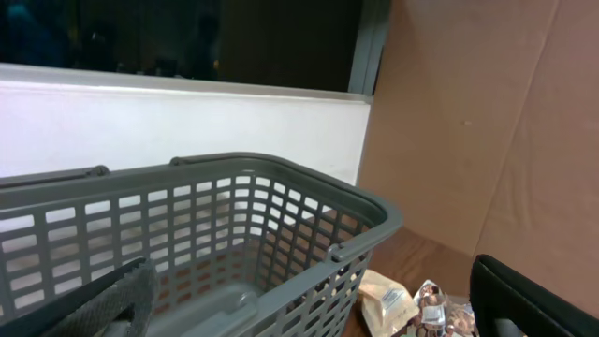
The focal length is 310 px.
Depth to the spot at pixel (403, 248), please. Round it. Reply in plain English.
It's roughly 34 inches from the lens.
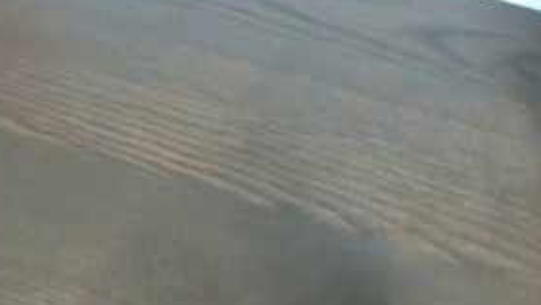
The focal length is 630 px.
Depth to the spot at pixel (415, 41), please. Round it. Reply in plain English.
It's roughly 23 inches from the lens.
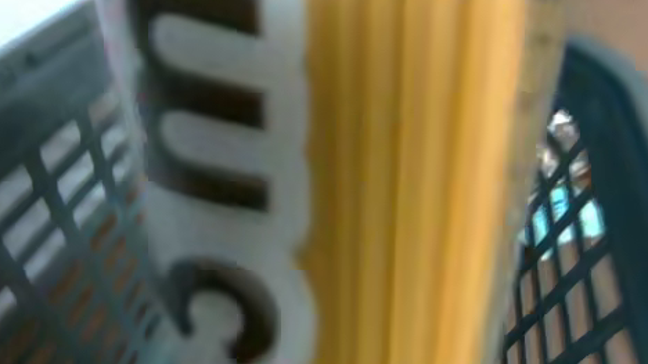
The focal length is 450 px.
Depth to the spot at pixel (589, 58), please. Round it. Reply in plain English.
It's roughly 10 inches from the lens.
